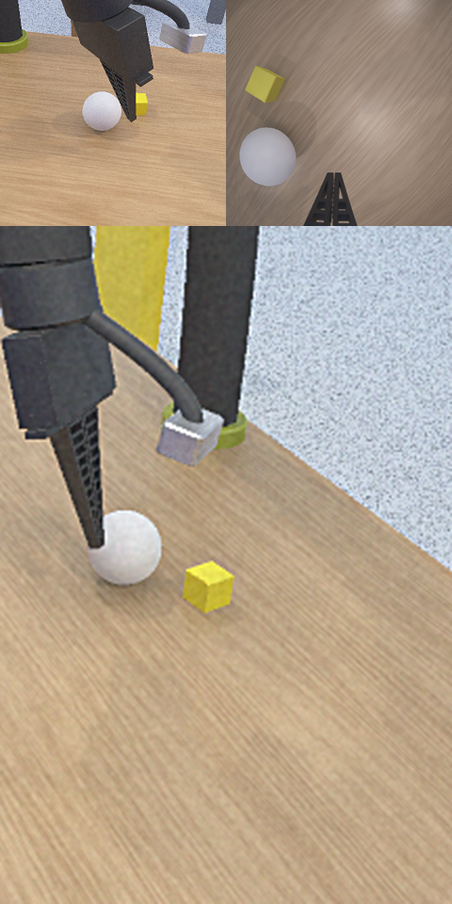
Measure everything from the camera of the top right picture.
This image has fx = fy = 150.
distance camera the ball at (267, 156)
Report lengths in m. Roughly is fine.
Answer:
Around 0.11 meters.
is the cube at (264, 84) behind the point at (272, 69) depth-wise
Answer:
No.
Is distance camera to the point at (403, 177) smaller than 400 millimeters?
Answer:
Yes.
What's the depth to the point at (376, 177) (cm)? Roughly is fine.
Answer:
Around 17 centimeters.
